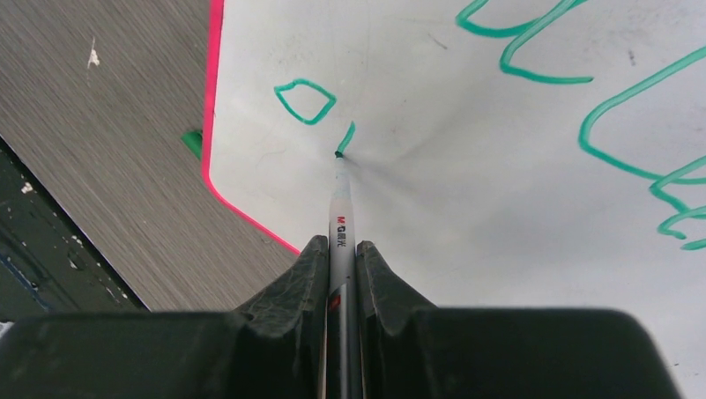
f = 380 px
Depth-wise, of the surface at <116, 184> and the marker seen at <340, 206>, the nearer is the marker seen at <340, 206>.
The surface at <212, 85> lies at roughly 191 mm from the camera.
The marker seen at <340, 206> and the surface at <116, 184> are 231 mm apart.
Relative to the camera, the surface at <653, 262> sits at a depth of 146 mm.
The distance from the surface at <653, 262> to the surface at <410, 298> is 117 mm.
